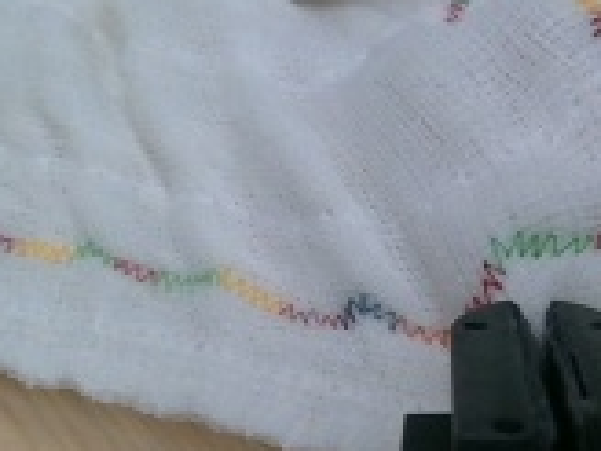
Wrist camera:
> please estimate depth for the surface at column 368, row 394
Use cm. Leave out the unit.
12.2
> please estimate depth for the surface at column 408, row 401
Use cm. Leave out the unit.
11.7
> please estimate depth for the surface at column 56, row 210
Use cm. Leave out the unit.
16.8
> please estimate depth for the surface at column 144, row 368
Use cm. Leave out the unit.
14.0
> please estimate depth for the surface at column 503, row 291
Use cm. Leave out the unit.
10.5
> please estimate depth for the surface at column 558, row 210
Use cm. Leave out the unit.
10.2
